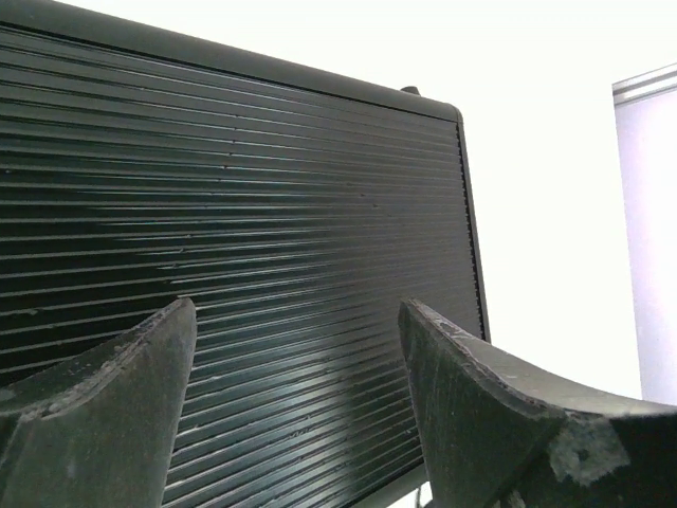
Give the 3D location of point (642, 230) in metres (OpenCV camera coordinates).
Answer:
(0.465, -0.037, 0.736)

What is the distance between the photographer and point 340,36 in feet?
0.996

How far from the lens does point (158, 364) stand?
111mm

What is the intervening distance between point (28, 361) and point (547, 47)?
0.600 meters

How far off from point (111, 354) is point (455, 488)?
81mm

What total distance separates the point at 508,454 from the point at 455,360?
2.6cm

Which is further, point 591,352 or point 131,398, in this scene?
point 591,352

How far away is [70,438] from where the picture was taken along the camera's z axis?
6.8 cm

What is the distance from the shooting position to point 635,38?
2.112 feet

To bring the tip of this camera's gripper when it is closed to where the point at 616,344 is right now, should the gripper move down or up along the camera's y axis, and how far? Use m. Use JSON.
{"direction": "down", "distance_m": 0.100}

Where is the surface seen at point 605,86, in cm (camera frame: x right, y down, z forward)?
(38.1, -24.1, 68.2)

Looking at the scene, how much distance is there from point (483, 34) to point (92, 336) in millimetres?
436

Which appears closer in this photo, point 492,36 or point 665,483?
point 665,483

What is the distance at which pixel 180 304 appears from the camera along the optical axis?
0.138m

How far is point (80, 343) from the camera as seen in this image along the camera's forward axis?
155 millimetres

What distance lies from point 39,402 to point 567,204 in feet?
1.897

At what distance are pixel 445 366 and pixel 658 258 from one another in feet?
2.508

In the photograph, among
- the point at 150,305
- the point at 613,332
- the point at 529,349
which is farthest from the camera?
the point at 613,332

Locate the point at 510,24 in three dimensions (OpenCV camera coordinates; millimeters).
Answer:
(177, -238, 486)

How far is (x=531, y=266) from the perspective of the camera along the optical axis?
469 millimetres

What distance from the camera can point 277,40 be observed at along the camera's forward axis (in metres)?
0.265

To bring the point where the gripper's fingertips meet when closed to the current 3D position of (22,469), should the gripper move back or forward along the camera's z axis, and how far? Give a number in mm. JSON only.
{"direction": "back", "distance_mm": 92}

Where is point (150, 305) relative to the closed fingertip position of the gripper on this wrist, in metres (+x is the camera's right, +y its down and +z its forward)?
(-0.060, 0.002, 0.026)

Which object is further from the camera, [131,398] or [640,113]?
[640,113]

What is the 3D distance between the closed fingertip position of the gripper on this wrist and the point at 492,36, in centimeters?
41.8

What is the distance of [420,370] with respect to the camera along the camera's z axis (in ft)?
0.419

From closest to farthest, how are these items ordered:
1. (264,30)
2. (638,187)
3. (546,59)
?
1. (264,30)
2. (546,59)
3. (638,187)
